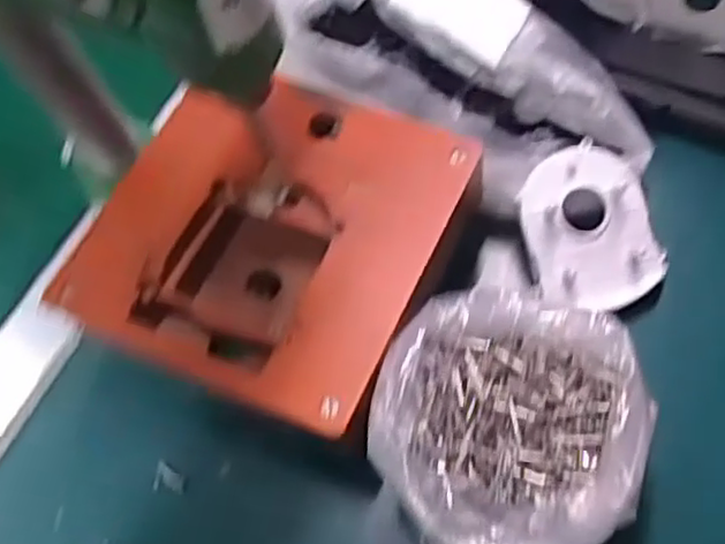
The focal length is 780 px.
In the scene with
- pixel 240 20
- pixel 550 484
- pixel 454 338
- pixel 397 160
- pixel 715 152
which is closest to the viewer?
pixel 240 20

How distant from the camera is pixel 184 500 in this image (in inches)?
15.30

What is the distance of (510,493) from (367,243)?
0.422ft

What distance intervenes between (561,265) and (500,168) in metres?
0.060

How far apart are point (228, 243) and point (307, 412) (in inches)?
4.11

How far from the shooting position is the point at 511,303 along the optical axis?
1.054 feet

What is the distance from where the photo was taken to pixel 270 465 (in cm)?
38.4

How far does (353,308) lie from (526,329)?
0.077 metres

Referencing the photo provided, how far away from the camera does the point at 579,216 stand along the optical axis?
39.3cm

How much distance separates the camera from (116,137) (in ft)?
1.312

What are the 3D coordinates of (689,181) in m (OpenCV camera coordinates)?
(0.186, -0.051, 0.422)

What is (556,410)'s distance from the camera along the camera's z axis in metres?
0.304

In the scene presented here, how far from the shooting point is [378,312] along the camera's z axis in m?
0.343

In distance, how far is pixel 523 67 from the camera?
43.1 centimetres

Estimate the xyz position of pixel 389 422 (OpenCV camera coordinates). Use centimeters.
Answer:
(1.2, 6.0, 31.5)

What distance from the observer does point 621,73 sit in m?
0.424

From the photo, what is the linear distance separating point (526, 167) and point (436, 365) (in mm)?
129

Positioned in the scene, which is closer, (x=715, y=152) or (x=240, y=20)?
(x=240, y=20)

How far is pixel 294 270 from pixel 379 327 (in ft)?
0.214

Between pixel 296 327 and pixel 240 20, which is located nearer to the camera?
pixel 240 20

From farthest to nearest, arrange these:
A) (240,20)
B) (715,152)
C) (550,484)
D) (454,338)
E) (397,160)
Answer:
(715,152) > (397,160) > (454,338) > (550,484) > (240,20)

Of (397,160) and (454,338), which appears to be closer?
(454,338)

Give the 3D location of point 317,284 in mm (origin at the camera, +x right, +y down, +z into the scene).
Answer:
(-19, 5, 356)
